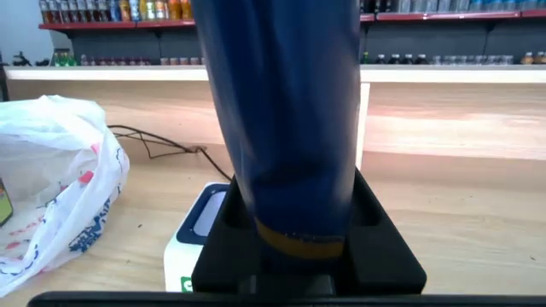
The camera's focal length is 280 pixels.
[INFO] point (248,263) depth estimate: 0.07 m
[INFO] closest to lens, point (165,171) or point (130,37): point (165,171)
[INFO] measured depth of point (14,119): 0.40 m
